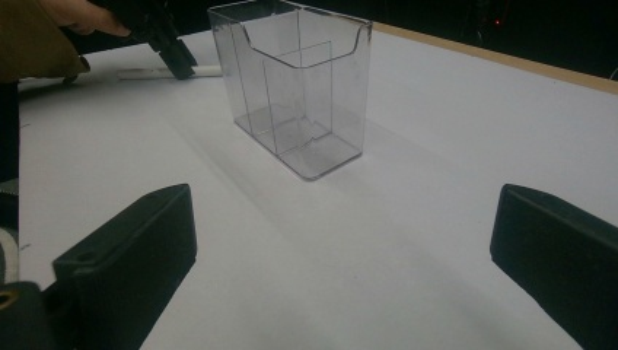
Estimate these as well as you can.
Prompt: Range to the spot at column 337, row 108? I need it in cm.
Response: Around 21.5 cm.

Prompt: Range to the spot at column 579, row 261? I need it in cm.
Response: Around 6.4 cm.

Prompt: Range to the spot at column 258, row 187? I need it in cm.
Response: Around 23.6 cm.

Prompt: Range to the spot at column 375, row 34? I need it in cm.
Response: Around 52.3 cm.

Prompt: Range to the spot at column 490, row 209? I need it in cm.
Response: Around 21.1 cm.

Prompt: Range to the spot at column 401, row 336? I need it in cm.
Response: Around 14.9 cm.

Prompt: How far does the spot at column 541, row 181 lie from the point of view of this shot? I need it in cm.
Response: It's roughly 23.1 cm from the lens.

